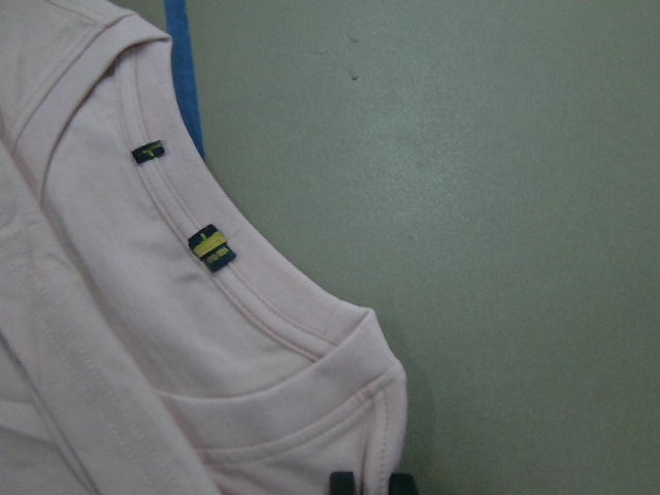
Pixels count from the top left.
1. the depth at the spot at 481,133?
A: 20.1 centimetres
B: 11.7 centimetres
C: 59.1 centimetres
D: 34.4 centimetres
A: 20.1 centimetres
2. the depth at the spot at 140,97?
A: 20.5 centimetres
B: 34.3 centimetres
A: 20.5 centimetres
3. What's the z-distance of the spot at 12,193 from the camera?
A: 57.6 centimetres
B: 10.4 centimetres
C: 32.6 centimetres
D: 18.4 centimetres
D: 18.4 centimetres
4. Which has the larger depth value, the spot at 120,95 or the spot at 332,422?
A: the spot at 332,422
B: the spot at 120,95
B: the spot at 120,95
